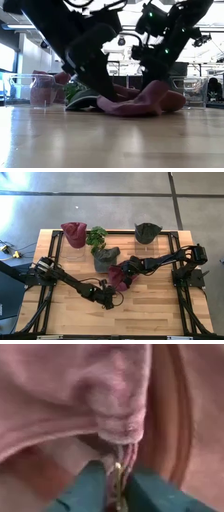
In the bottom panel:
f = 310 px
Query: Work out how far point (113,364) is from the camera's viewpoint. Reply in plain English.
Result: Measured from the camera, point (113,364) is 10.3 cm away.
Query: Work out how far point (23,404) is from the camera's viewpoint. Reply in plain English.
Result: Measured from the camera, point (23,404) is 11.6 cm away.
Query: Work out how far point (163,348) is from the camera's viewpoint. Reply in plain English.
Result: Measured from the camera, point (163,348) is 11.2 cm away.
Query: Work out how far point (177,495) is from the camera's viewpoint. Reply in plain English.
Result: Measured from the camera, point (177,495) is 7.9 cm away.
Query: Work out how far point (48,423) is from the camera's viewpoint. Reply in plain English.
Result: Measured from the camera, point (48,423) is 11.6 cm away.
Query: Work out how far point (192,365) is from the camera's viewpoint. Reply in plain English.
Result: Measured from the camera, point (192,365) is 11.6 cm away.
